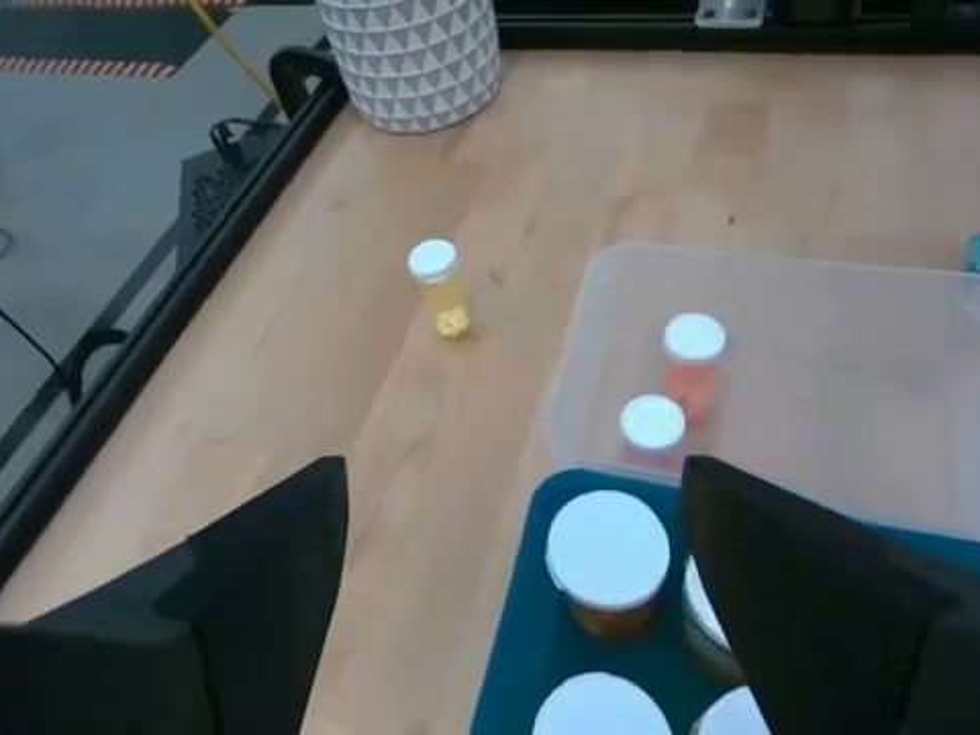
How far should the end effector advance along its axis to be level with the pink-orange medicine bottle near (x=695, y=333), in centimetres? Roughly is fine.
19cm from the fingertips.
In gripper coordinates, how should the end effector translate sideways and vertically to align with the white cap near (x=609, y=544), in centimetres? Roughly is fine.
The alignment correction needed for the white cap near (x=609, y=544) in the gripper's own frame is 5cm to the right and 9cm down.
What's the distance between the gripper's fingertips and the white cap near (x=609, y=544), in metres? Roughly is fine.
The fingertips are 0.15m from the white cap near (x=609, y=544).
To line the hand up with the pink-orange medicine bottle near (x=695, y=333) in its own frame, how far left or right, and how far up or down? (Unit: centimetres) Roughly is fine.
In the gripper's frame, pointing the fingers straight at the pink-orange medicine bottle near (x=695, y=333) calls for a shift of 10cm to the right and 3cm down.
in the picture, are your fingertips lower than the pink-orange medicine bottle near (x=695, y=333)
Yes.
